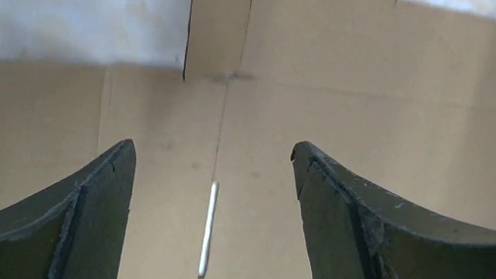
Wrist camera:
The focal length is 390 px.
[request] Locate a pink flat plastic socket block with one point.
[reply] pink flat plastic socket block not visible
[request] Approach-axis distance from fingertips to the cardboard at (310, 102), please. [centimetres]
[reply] roughly 6.5 cm
